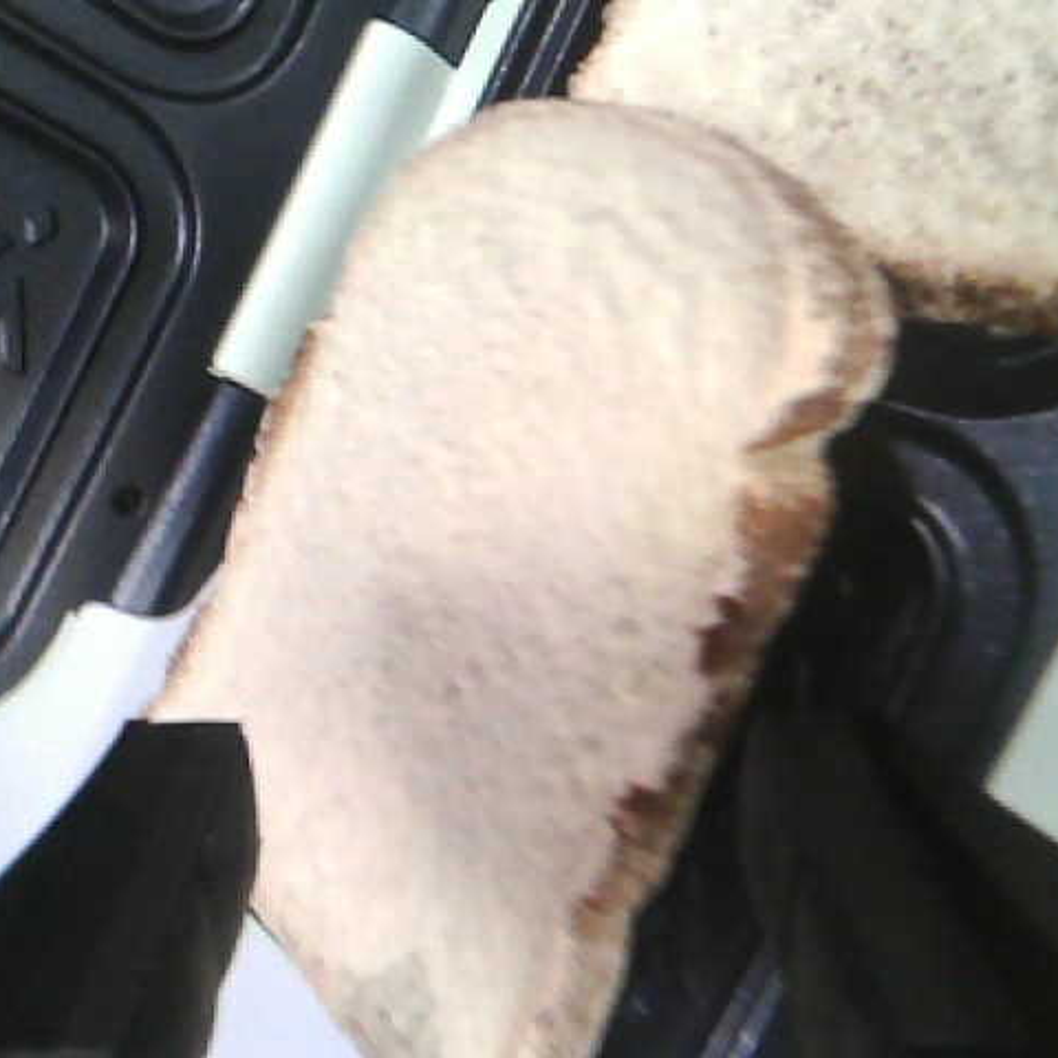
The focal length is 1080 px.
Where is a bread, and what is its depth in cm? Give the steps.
Position in the image: (530, 523)
Edges: (317, 987), (699, 129)
Span in the image = sqrt((699 - 317)^2 + (987 - 129)^2) = 939 px
Real span: about 13.9 cm
Distance = focal length * real span / span in the image = 1080 * 13.9 / 939 = 16.0 cm
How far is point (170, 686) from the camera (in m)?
0.207
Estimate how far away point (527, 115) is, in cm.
16.3
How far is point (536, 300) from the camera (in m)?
0.157
